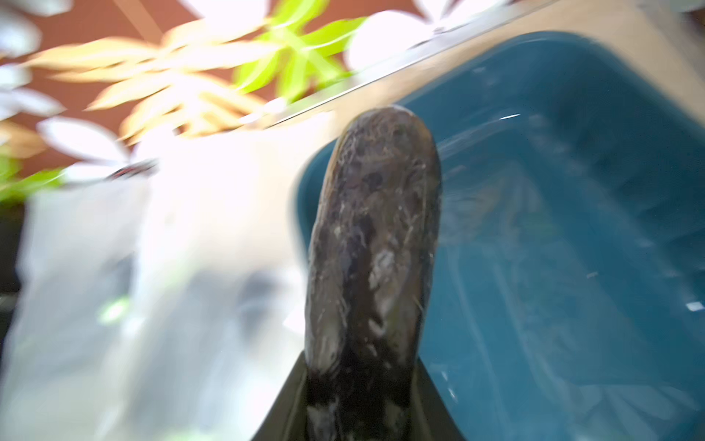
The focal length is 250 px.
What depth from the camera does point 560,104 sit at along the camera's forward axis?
7.67 inches

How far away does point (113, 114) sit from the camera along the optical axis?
0.323 metres

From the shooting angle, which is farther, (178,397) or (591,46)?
(178,397)

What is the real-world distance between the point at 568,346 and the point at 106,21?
48.2 centimetres

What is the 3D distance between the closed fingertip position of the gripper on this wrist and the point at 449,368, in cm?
14.6

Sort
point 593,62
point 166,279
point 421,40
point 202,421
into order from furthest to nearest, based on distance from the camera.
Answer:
point 421,40
point 166,279
point 202,421
point 593,62

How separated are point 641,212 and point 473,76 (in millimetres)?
149

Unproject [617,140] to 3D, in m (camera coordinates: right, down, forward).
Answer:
(0.185, -0.051, 0.172)

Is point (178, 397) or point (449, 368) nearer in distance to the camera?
point (449, 368)

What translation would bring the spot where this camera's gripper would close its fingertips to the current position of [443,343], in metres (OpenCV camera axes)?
(0.077, 0.046, 0.111)

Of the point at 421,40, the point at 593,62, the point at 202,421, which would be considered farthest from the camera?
the point at 421,40

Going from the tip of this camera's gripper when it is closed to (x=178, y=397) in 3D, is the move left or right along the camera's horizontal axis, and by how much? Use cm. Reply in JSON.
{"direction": "left", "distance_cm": 16.5}

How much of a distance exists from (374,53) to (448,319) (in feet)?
1.015

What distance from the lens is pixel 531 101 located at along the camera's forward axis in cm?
20.5

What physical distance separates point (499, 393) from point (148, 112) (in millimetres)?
484

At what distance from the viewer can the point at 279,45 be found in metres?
0.292

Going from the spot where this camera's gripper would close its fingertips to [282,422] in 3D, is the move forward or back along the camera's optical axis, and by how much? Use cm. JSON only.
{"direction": "back", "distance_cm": 3.5}

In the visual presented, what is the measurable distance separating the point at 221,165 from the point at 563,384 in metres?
0.396

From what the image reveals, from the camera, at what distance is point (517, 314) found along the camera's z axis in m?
0.198

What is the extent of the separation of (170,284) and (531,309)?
1.155 feet

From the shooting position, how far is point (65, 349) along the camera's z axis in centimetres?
29.0

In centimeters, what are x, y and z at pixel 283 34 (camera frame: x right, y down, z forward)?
(-7.7, -19.6, 28.1)

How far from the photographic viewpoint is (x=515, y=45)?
0.178 m

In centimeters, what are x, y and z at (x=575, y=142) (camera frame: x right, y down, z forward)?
(18.2, -5.8, 20.0)

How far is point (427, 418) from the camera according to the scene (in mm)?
62

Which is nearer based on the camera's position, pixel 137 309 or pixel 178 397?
pixel 178 397

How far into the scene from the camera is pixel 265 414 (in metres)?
0.229
